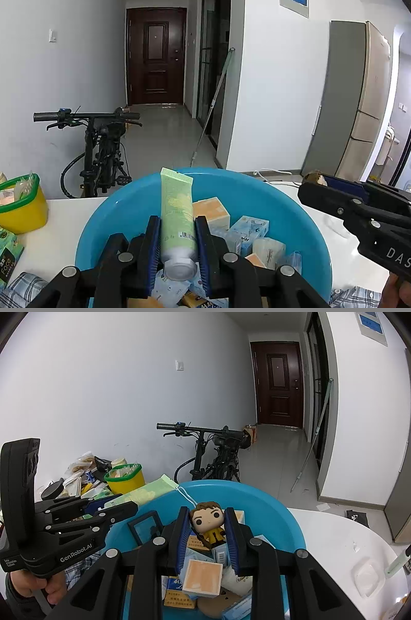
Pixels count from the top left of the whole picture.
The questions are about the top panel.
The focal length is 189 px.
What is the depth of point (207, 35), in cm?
220.3
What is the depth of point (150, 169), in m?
1.880
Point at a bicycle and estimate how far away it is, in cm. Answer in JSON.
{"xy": [104, 149], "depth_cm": 121.6}
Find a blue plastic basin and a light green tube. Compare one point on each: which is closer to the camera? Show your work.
Blue plastic basin: pixel (116, 220), depth ≈ 27.1 cm
Light green tube: pixel (178, 211), depth ≈ 12.3 cm
Depths: 12.3 < 27.1
Closer: light green tube
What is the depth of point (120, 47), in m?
2.699
